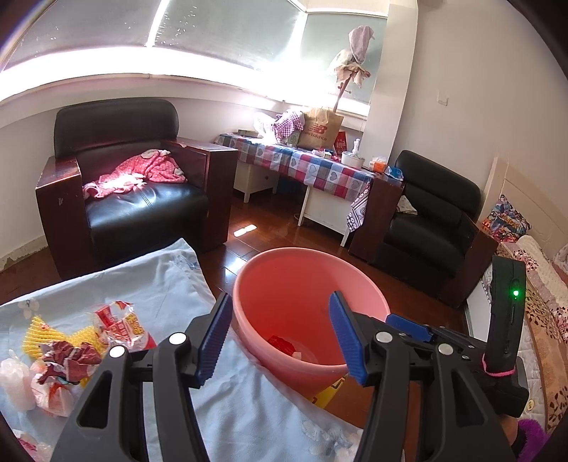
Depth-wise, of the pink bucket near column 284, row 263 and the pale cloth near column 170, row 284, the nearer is the pale cloth.
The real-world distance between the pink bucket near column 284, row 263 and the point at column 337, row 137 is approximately 165.1 centimeters.
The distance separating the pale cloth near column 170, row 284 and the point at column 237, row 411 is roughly 19.9 centimeters.
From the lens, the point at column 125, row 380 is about 4.8 centimeters away.
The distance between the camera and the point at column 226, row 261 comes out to 112.8 centimeters.
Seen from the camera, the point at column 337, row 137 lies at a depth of 166.4 centimeters.
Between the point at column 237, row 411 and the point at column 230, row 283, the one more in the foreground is the point at column 237, row 411.
